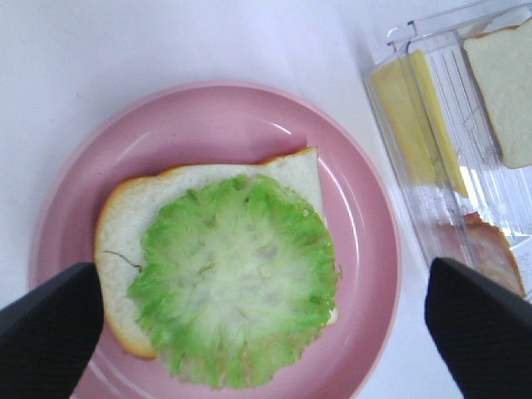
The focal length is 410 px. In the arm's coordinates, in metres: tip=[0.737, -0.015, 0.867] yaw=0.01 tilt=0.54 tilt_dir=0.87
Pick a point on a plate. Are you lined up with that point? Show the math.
Plate: pixel (219, 122)
Going straight down, the gripper lands at: (189, 247)
Offset right in the image ≈ 0.021 m
Offset up in the image ≈ 0.071 m
Image right, in the arm's axes = (cos(yaw), sin(yaw)) = (cos(0.01), sin(0.01)) = (1.000, 0.010)
Image up, in the arm's axes = (-sin(yaw), cos(yaw)) = (-0.010, 1.000)
Move = offset right × image right + offset up × image up = 0.021 × (1.000, 0.010) + 0.071 × (-0.010, 1.000) = (0.020, 0.071) m
Goal = tip + move = (0.737, -0.015) + (0.020, 0.071) = (0.757, 0.056) m
Distance to move = √(0.020² + 0.071²) = 0.074 m
Lined up (within 0.02 m)? 0.074 ≥ 0.02, so no
